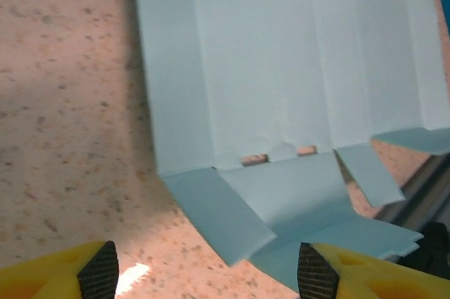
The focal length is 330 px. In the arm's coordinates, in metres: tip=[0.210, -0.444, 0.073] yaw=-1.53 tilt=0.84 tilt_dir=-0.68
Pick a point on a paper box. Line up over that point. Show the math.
Paper box: pixel (289, 80)
Where the gripper would land: (127, 232)
Offset right in the picture ≈ 0.101 m
Offset up in the picture ≈ 0.084 m
Picture right, in the arm's axes = (cos(yaw), sin(yaw)) = (cos(-1.53), sin(-1.53)) = (0.041, -0.999)
Picture up, in the arm's axes = (-sin(yaw), cos(yaw)) = (0.999, 0.041)
Move = offset right × picture right + offset up × picture up = 0.101 × (0.041, -0.999) + 0.084 × (0.999, 0.041) = (0.088, -0.097) m
New position = tip + move = (0.210, -0.444) + (0.088, -0.097) = (0.298, -0.541) m
Distance to move = √(0.088² + (-0.097)²) = 0.131 m
Lined up before moving (within 0.02 m)? 0.131 ≥ 0.02, so no
